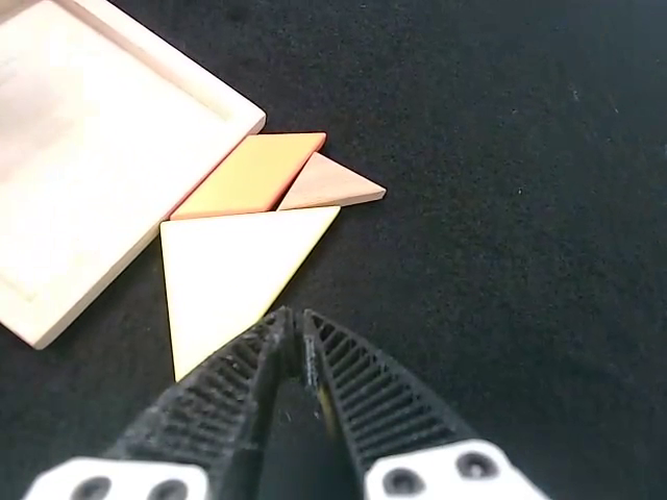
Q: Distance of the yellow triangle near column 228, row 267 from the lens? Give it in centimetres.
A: approx. 17.1 centimetres
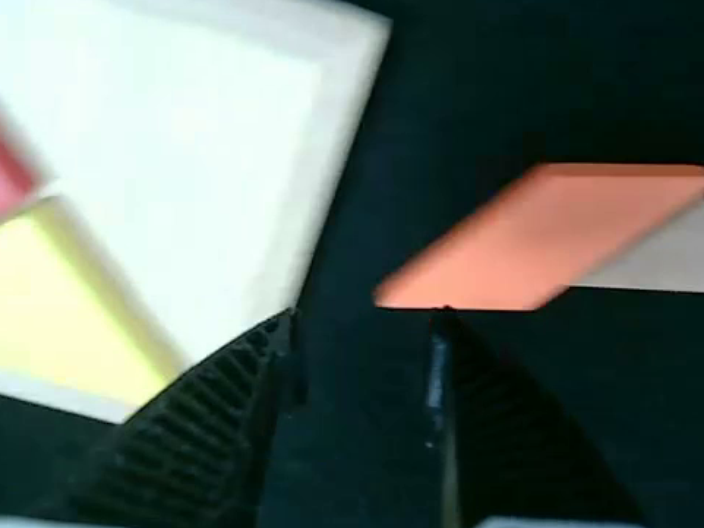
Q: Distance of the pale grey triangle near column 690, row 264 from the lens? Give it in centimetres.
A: approx. 16.0 centimetres
